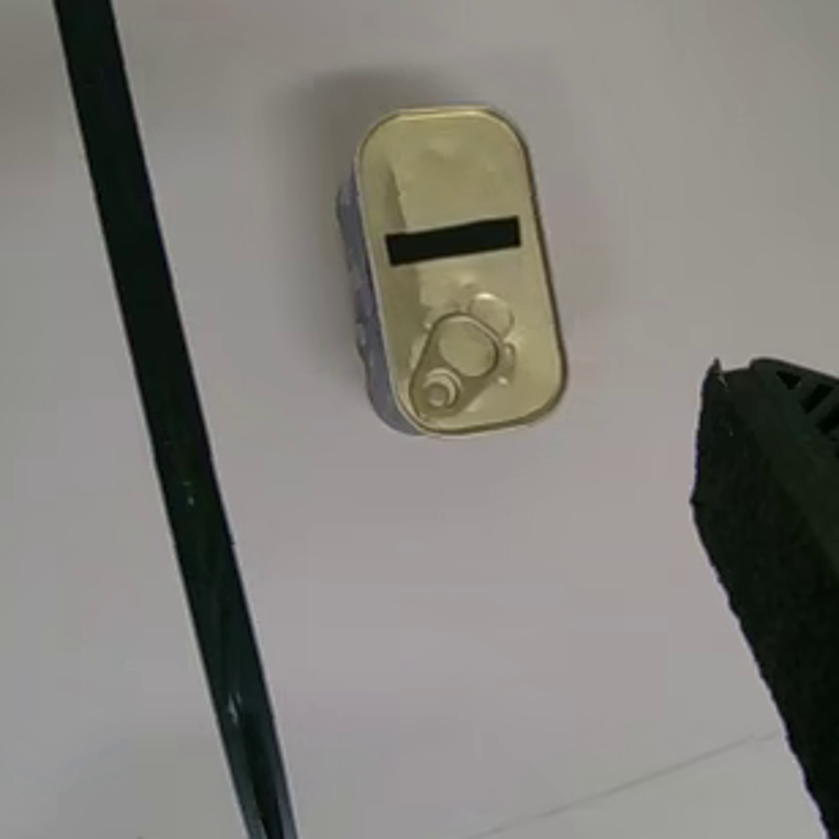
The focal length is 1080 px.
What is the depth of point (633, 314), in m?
0.389
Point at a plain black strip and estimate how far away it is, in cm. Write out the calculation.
Pixel: (494, 232)
Edges: (389, 251), (518, 230)
Size in the image = sqrt((518 - 389)^2 + (251 - 230)^2) = 131 px
Real size: about 4.1 cm
Distance from the camera = focal length * real size / size in the image = 1080 * 4.1 / 131 = 33.8 cm
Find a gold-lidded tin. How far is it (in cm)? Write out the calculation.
Pixel: (439, 205)
Edges: (418, 110), (476, 432)
Size in the image = sqrt((476 - 418)^2 + (432 - 110)^2) = 327 px
Real size: about 9.9 cm
Distance from the camera = focal length * real size / size in the image = 1080 * 9.9 / 327 = 32.7 cm
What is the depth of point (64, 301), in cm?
34.2
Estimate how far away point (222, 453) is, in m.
0.348
